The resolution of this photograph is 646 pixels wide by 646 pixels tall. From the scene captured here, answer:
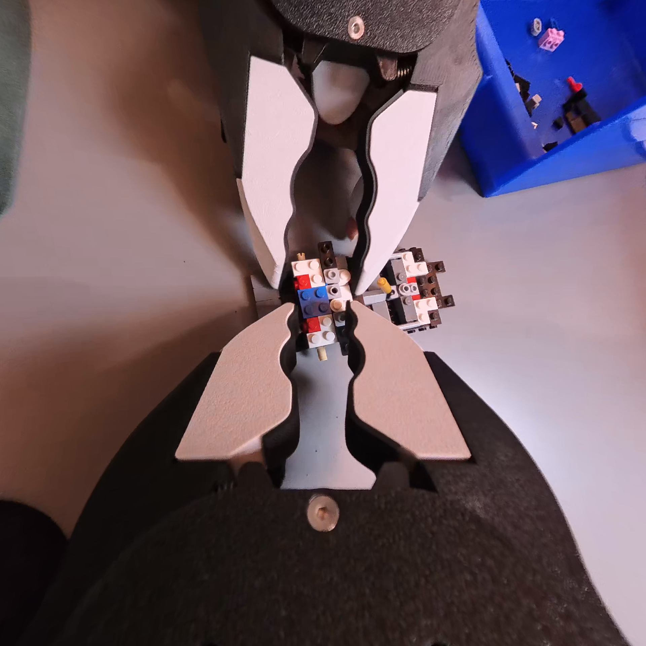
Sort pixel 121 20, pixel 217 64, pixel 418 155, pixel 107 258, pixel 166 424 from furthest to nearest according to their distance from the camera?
1. pixel 121 20
2. pixel 107 258
3. pixel 418 155
4. pixel 217 64
5. pixel 166 424

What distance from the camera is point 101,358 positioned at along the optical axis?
13.8 cm

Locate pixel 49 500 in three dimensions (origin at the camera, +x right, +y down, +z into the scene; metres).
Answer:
(-0.126, 0.081, 0.124)

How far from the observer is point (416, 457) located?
0.205ft

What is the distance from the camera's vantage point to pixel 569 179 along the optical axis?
239 mm

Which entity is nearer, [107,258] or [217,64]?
[217,64]

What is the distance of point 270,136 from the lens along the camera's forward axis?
109mm

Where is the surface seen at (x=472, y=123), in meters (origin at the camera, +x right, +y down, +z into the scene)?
(0.102, -0.137, 0.185)

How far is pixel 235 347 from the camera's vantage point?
97 mm

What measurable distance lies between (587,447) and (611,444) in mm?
23

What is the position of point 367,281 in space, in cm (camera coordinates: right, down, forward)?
(2.4, -2.2, 14.8)

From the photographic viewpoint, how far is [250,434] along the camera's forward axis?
0.221 feet

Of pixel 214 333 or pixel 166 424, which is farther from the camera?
pixel 214 333

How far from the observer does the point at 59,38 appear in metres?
0.159

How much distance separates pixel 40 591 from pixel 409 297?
21.7cm

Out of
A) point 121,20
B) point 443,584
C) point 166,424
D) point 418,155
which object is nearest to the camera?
point 443,584

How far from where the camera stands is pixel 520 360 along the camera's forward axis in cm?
19.6

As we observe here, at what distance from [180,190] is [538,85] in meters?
0.323

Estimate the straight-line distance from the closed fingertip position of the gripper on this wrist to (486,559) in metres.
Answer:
0.114

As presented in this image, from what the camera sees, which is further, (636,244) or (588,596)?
(636,244)

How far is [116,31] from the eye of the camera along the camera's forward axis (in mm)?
168

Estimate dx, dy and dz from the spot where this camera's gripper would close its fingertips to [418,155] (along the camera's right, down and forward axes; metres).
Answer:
(0.042, -0.065, -0.026)

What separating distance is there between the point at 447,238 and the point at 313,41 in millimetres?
145

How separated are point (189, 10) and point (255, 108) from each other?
0.530 feet

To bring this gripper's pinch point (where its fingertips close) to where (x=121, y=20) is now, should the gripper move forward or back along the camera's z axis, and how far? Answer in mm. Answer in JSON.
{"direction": "forward", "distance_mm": 25}

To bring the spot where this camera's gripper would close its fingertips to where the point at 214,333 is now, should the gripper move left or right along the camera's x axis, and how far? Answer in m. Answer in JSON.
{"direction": "left", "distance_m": 0.061}

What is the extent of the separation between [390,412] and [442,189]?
0.197m
